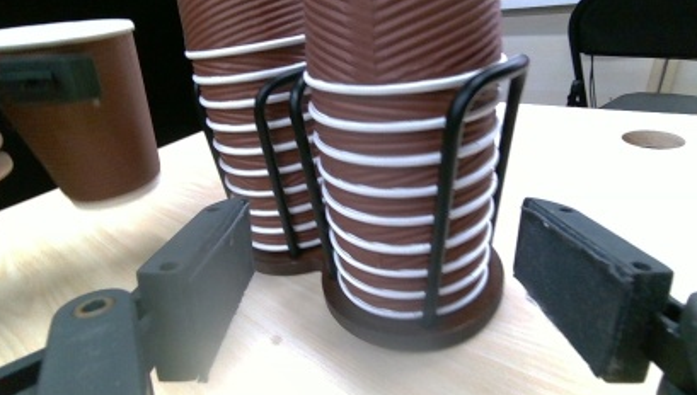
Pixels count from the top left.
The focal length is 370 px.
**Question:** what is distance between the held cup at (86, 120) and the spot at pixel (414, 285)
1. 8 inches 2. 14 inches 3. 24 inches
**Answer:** 1

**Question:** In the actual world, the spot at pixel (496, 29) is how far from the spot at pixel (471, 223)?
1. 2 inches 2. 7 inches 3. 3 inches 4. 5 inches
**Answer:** 3

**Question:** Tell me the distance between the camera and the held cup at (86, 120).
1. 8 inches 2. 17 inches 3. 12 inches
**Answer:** 1

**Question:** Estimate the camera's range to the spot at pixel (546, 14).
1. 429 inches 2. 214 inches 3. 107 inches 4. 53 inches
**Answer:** 4

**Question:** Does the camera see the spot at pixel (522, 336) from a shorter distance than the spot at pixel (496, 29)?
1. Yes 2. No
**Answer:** 2

